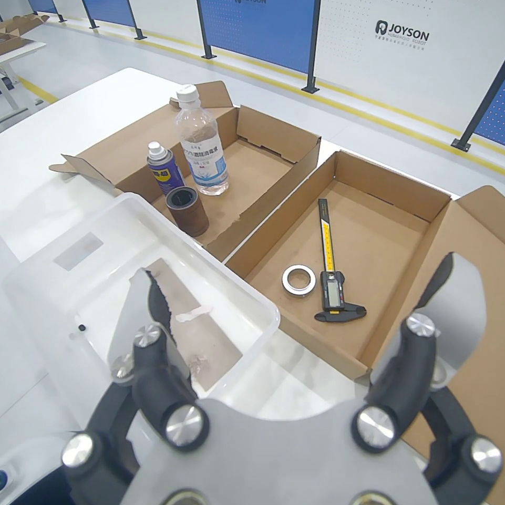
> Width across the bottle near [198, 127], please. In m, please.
Roughly 0.06 metres.
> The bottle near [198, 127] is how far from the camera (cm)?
Roughly 38 centimetres.
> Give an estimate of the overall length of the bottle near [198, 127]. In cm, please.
Roughly 18 centimetres.
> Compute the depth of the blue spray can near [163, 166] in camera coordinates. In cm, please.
Roughly 40 centimetres.
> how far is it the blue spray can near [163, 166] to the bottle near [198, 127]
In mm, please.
Roughly 87 millimetres.
